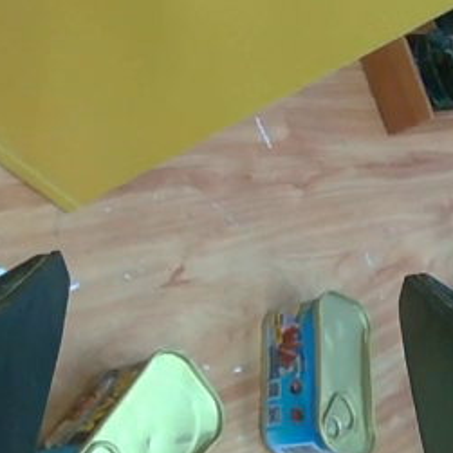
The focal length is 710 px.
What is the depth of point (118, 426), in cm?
31.3
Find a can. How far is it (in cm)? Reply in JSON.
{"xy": [318, 408], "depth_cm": 41.2}
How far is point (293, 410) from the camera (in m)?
0.42
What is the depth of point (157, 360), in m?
0.34
